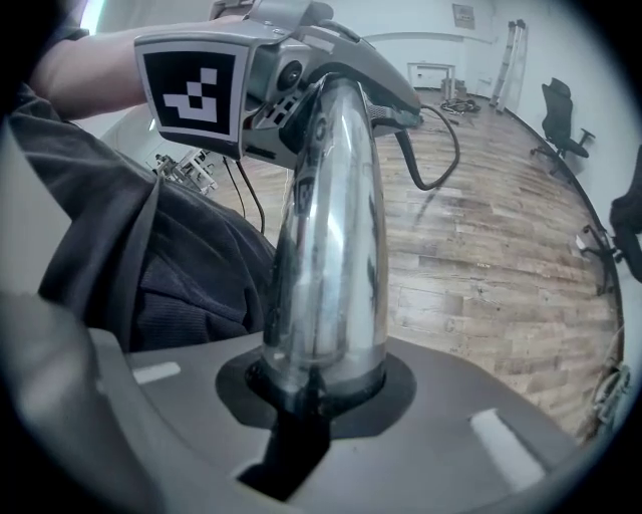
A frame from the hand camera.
1. does the spot at pixel (407, 273) exceed 48 in in distance from the camera
(Y/N)
N
2. How far is the spot at pixel (419, 147) from me, looking through this camera? Answer in a sentence.
The distance from the camera to the spot at pixel (419, 147) is 46.2 in.
3. Depth to the spot at pixel (445, 182), please. Answer in a sentence.
Measured from the camera, the spot at pixel (445, 182) is 35.5 in away.
4. What's the distance to the spot at pixel (261, 188) from the camera position? Answer in a sentence.
The camera's distance to the spot at pixel (261, 188) comes out to 66.2 in.
5. Need to know if the spot at pixel (439, 156) is further from the camera than the spot at pixel (458, 214). (Y/N)
Y
6. How far does the spot at pixel (425, 305) sit from the spot at pixel (419, 147)? Answer in a sentence.
The actual distance between the spot at pixel (419, 147) and the spot at pixel (425, 305) is close to 58.3 in.
7. Guess how far the spot at pixel (425, 305) is from the lens. Answer in a sentence.
The estimated depth of the spot at pixel (425, 305) from the camera is 24.8 in.
